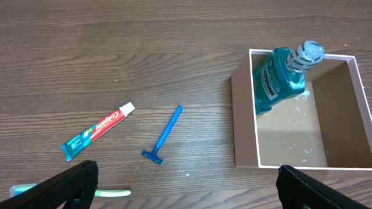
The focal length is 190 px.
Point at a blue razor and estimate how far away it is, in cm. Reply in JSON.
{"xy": [164, 136], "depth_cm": 34.5}
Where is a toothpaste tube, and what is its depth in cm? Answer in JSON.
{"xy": [98, 132], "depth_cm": 33.8}
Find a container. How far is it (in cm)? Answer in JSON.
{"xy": [244, 124], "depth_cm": 31.2}
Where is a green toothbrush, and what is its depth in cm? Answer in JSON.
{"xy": [111, 193], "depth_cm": 31.5}
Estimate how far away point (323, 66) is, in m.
0.350
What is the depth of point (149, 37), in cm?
42.2
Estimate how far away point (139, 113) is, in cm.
36.9
